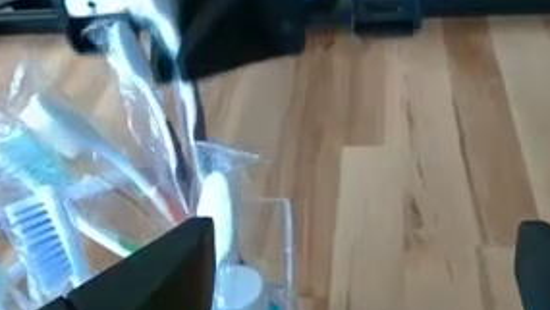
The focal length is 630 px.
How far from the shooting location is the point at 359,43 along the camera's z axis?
599mm

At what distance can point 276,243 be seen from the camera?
1.346ft

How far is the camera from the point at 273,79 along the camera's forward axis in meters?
0.565

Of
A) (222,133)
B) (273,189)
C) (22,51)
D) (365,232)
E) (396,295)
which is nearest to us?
(396,295)

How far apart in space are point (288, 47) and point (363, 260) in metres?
0.159

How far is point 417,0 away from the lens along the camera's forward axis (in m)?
0.283

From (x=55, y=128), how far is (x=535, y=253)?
212 mm

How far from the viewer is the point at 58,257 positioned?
7.78 inches

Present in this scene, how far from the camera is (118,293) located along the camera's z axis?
77mm

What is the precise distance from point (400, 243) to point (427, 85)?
183 millimetres

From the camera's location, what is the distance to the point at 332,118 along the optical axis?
0.508 m

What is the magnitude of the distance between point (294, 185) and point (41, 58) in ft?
1.128

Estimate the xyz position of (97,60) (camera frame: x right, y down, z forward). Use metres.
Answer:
(-0.176, -0.094, 0.631)

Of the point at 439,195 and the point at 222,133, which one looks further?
the point at 222,133

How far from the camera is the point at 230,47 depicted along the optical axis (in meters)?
0.260

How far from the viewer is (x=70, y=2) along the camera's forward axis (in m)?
0.319

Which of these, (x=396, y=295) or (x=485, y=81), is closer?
(x=396, y=295)

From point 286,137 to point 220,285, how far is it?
0.247 meters

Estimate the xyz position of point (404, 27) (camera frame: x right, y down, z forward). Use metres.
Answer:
(0.062, -0.061, 0.294)

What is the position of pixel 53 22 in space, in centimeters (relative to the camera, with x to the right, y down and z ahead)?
(-23.7, -14.3, 68.1)

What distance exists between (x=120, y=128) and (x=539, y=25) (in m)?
0.399

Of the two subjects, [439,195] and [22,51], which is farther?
[22,51]

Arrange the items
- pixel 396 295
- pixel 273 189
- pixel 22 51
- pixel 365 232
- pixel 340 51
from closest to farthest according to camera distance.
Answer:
pixel 396 295, pixel 365 232, pixel 273 189, pixel 340 51, pixel 22 51
